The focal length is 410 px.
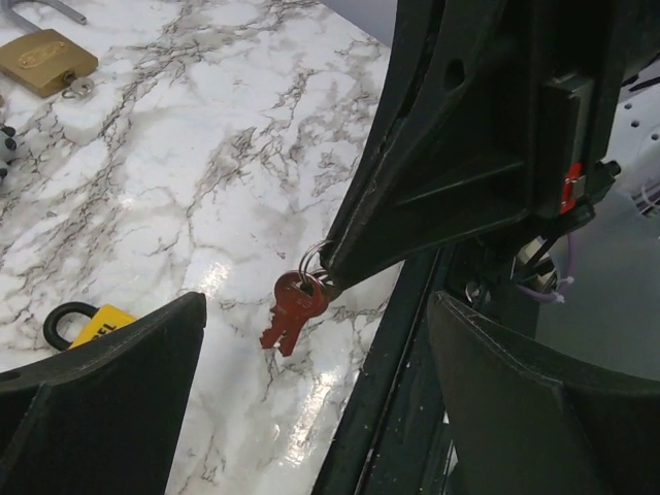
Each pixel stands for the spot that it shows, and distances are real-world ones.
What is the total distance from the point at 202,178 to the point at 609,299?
50.1cm

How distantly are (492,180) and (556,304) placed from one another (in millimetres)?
370

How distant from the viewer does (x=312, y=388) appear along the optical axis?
31.8 centimetres

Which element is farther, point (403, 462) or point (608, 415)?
point (403, 462)

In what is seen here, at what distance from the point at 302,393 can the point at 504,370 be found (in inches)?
9.87

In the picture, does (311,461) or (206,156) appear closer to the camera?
(311,461)

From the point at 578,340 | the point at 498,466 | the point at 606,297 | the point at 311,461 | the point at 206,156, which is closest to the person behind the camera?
the point at 498,466

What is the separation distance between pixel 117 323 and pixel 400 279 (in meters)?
0.25

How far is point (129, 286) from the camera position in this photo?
11.97 inches

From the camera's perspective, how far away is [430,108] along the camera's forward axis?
12.5 cm

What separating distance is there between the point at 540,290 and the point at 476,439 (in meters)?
0.41

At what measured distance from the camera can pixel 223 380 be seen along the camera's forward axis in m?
0.30

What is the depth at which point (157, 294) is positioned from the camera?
309 mm

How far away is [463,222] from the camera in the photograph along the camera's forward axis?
0.16 m

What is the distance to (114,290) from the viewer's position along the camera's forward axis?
299 millimetres

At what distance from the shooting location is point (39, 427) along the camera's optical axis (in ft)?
0.22

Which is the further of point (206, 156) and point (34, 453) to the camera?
point (206, 156)

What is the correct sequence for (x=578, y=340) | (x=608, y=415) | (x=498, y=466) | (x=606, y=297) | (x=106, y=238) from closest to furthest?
(x=608, y=415) < (x=498, y=466) < (x=106, y=238) < (x=578, y=340) < (x=606, y=297)

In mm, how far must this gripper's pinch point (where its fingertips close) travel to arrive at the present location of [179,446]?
187

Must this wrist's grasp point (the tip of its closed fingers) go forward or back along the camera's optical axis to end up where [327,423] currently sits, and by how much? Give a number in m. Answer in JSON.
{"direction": "forward", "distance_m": 0.160}

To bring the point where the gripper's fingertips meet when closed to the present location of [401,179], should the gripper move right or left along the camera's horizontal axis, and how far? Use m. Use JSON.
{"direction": "right", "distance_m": 0.030}

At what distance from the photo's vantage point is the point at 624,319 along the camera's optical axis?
49.2 centimetres

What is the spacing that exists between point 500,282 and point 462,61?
366 millimetres

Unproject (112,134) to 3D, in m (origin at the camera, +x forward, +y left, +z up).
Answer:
(0.362, 0.199, 0.107)

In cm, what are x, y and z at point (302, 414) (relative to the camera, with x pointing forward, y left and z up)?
(30.6, 2.3, -12.3)

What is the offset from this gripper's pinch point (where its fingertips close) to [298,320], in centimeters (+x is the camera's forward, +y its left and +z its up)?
(0.8, 0.7, -0.8)

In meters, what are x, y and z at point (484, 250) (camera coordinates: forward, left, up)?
(0.448, -0.168, 0.003)
